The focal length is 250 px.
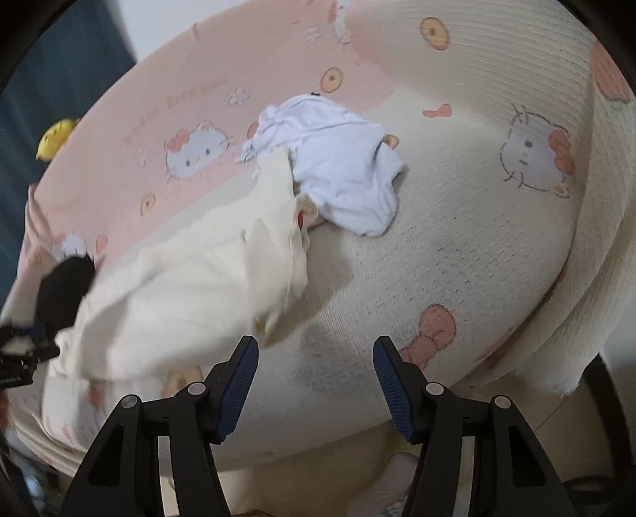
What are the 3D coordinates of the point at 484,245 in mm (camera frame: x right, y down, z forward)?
(142, -21, 172)

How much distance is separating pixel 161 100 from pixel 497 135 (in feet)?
2.265

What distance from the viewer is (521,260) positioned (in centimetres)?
15.1

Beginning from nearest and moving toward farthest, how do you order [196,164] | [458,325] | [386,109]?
[458,325] < [386,109] < [196,164]

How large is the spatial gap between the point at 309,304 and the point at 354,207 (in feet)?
0.314

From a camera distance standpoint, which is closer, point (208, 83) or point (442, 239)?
point (442, 239)

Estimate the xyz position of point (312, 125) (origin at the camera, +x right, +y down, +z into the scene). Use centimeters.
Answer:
(-0.8, -20.4, 30.1)

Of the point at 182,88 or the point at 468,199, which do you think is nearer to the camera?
the point at 468,199

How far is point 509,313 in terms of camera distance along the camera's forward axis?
139mm

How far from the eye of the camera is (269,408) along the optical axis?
0.162 metres

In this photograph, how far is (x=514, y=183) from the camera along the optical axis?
0.191 metres

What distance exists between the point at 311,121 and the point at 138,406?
0.357 m

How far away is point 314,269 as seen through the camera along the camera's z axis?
21.2 centimetres

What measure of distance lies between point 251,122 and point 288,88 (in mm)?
125

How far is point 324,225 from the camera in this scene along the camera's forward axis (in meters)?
0.235

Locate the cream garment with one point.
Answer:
(191, 294)

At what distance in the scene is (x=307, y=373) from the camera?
0.550 feet

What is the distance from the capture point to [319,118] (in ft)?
0.963
